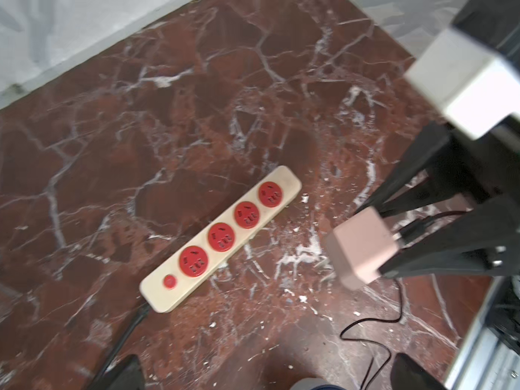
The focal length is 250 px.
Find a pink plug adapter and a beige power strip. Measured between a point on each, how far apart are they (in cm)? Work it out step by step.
Pink plug adapter: at (360, 244), depth ≈ 17.8 cm
Beige power strip: at (190, 266), depth ≈ 31.4 cm
Gap in the image plane ≈ 16.4 cm
Depth gap = 31.4 − 17.8 = 13.6 cm
Straight-line distance = √(gap in the image plane² + depth gap²) = √(16.4² + 13.6²) = 21.3 cm
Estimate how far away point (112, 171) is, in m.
0.360
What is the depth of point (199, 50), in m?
0.442
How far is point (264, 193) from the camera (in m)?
0.357
